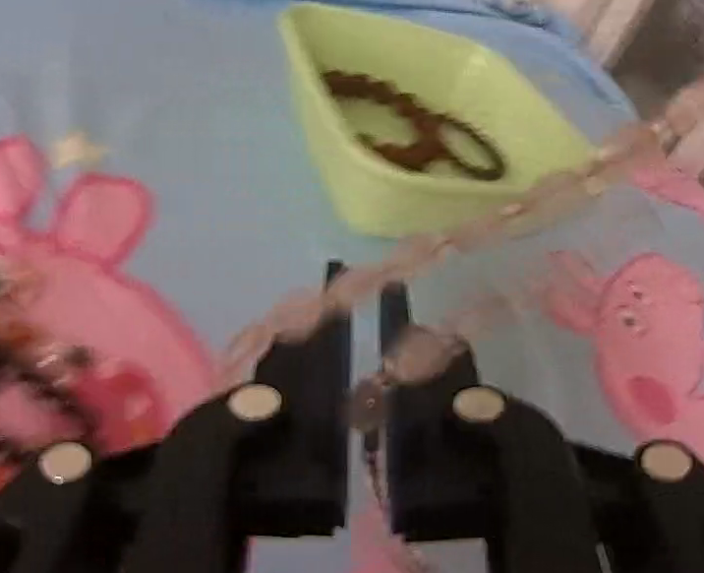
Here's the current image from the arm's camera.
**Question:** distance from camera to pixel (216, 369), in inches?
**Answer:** Pixel (216, 369) lies at roughly 8.5 in from the camera.

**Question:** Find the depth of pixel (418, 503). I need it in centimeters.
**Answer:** Seen from the camera, pixel (418, 503) lies at a depth of 7.5 cm.

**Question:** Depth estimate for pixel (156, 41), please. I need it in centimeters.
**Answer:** The distance between the lens and pixel (156, 41) is 34.2 cm.

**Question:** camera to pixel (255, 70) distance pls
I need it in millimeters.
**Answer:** From the lens, pixel (255, 70) is about 366 mm away.

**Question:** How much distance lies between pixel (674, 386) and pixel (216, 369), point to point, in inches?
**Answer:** Pixel (674, 386) and pixel (216, 369) are 9.7 in apart.

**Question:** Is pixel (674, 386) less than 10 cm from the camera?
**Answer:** no

